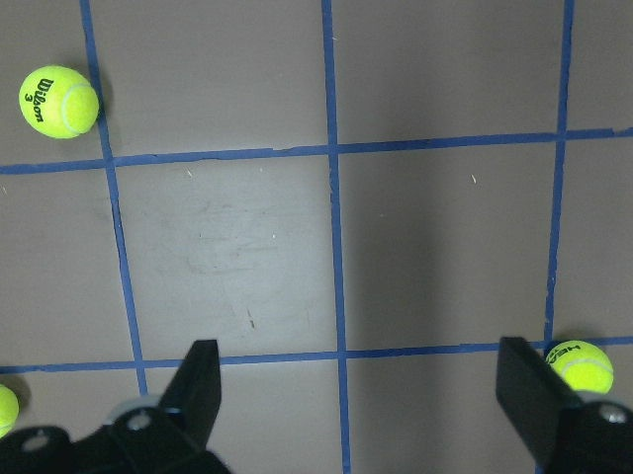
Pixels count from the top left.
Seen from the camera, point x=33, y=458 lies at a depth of 8.7 cm.
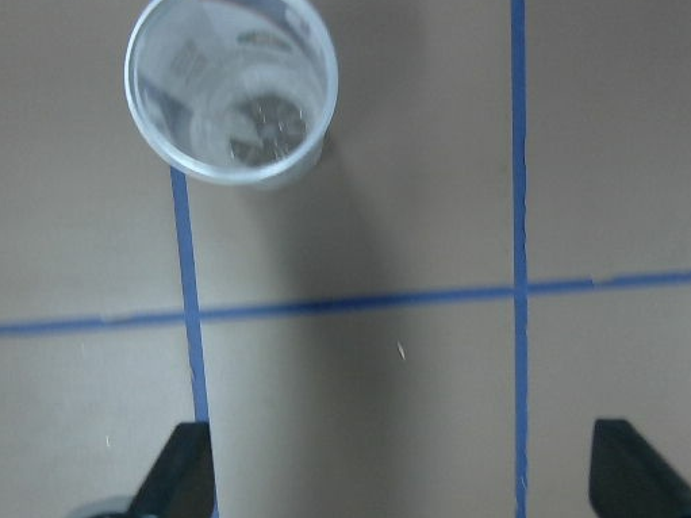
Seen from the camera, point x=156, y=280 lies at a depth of 44.6 cm.
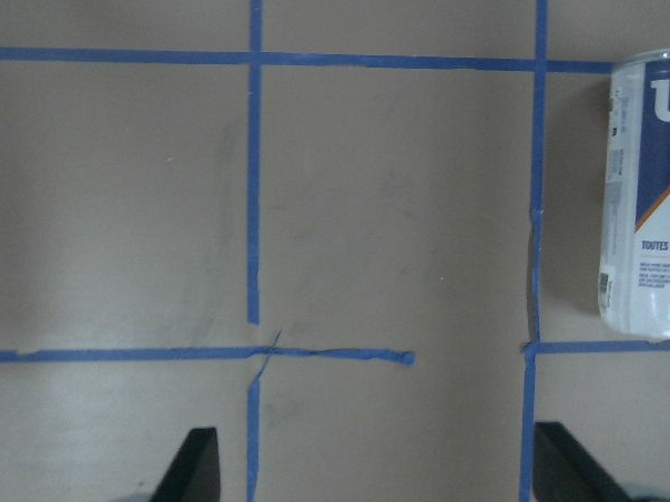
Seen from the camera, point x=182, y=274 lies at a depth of 42.1 cm.
